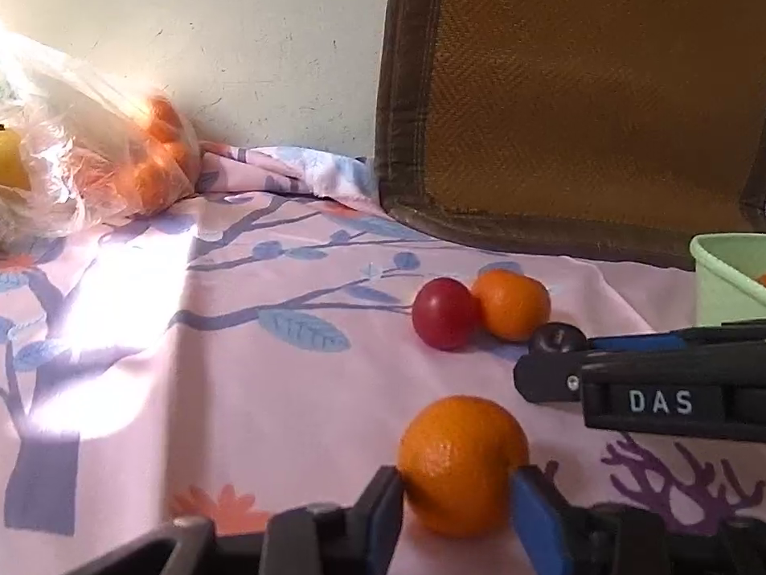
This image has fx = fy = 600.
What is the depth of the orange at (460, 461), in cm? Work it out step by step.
Real span ~ 3.9 cm
Edges: (435, 535), (482, 398)
Apparent span = sqrt((482 - 435)**2 + (535 - 398)**2) = 145 px
Distance from the camera = focal length * real span / apparent span = 600 * 3.9 / 145 = 16.1 cm
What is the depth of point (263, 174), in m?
0.385
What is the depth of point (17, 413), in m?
0.160
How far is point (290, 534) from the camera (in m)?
0.092
